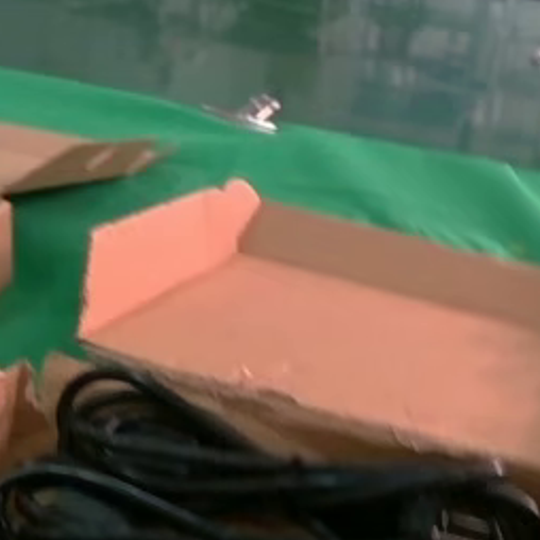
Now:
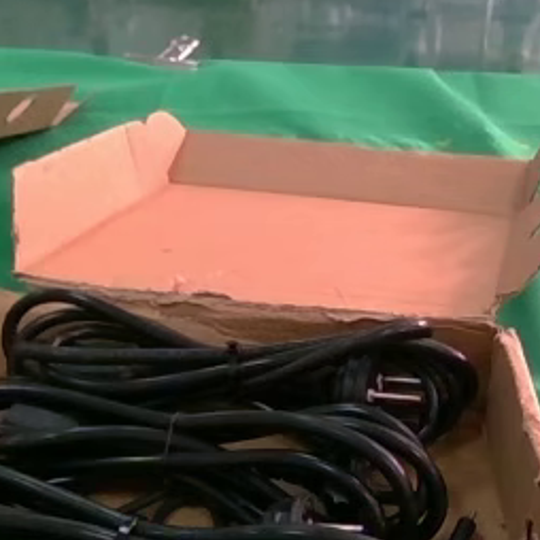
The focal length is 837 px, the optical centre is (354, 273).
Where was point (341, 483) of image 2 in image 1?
out of view
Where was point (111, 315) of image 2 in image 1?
[171, 403]
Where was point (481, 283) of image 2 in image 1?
out of view
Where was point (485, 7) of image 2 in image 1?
out of view
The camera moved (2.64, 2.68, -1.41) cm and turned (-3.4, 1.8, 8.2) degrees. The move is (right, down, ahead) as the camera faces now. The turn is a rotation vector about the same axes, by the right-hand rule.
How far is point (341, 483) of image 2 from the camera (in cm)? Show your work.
In image 1: out of view, so can't triangulate
Depth by eye ≈ 29.3 cm
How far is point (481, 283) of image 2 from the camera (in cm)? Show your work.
In image 1: out of view, so can't triangulate
Depth by eye ≈ 42.7 cm
